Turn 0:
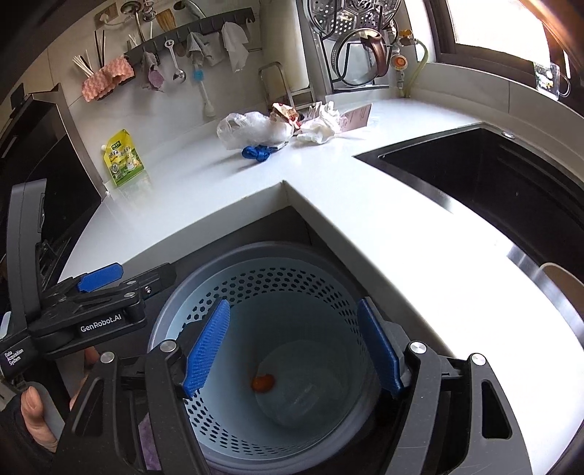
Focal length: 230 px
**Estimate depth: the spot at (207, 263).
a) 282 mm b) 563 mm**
a

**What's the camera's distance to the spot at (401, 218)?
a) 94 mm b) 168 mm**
b

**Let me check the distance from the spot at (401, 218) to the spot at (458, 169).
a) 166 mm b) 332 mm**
b

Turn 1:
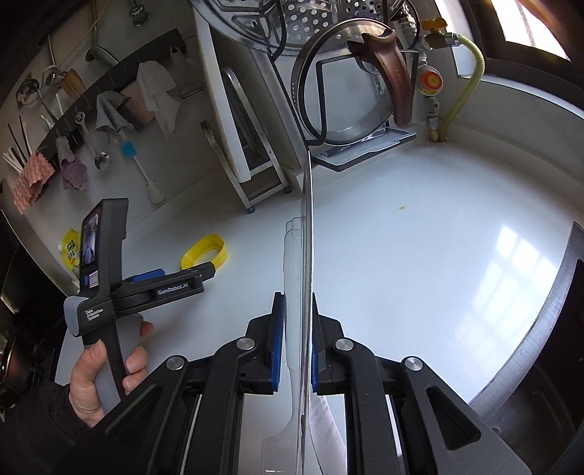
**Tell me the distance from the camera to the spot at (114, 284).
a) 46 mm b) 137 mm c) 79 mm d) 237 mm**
b

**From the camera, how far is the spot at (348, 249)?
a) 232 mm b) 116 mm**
a

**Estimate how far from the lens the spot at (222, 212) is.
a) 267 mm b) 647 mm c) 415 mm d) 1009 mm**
c

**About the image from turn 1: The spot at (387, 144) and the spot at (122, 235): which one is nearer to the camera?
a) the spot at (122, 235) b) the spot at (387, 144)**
a

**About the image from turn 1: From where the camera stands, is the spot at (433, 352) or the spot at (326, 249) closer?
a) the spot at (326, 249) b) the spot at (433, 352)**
b

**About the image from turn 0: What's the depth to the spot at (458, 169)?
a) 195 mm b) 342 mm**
b

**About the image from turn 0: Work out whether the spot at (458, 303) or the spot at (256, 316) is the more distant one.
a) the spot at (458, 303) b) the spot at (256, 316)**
b

